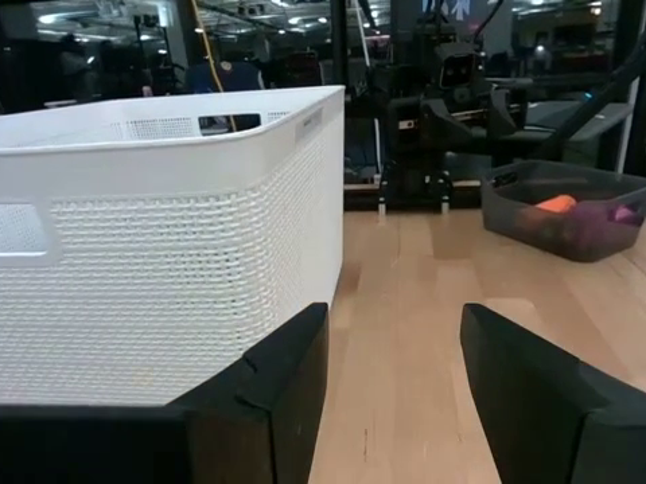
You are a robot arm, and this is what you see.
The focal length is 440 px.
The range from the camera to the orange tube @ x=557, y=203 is 58.9 cm.
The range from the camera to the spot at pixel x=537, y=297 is 48.0 cm.
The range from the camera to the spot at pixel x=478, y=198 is 77.4 cm.
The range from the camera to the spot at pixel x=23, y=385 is 26.7 cm.
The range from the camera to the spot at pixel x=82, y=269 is 23.5 cm.
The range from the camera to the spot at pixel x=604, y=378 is 6.4 cm.
